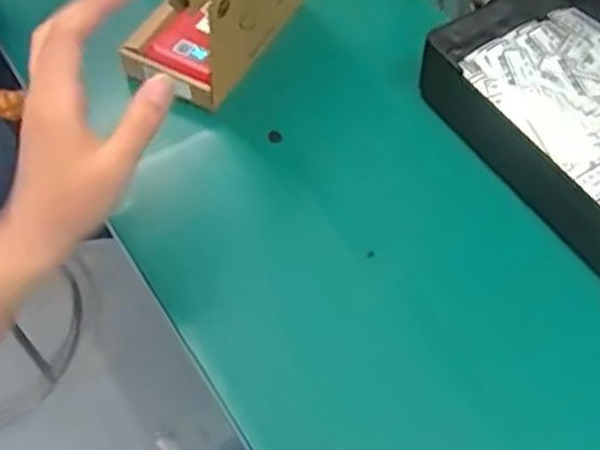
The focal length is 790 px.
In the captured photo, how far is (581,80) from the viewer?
0.548 meters

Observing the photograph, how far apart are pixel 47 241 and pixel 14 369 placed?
90.2 cm

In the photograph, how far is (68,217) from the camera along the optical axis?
427 millimetres

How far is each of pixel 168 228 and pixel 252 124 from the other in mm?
95

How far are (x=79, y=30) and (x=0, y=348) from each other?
0.947 m

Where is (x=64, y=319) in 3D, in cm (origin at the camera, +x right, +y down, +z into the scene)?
(-37.1, 14.7, 127.0)

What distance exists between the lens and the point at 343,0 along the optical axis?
60.9 centimetres

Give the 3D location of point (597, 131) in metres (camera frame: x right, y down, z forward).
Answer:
(0.202, -0.065, 0.532)

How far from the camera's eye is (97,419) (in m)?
1.263

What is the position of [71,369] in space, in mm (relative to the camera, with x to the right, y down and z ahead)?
(-360, 225, 1269)

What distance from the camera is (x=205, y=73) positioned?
0.546 metres

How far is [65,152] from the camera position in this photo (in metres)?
0.416

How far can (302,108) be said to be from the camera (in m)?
0.567

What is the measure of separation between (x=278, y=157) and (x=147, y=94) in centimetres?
15.9

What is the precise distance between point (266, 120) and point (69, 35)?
18.0cm

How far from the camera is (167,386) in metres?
1.278

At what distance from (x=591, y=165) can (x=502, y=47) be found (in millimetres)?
106

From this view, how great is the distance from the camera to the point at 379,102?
22.11 inches
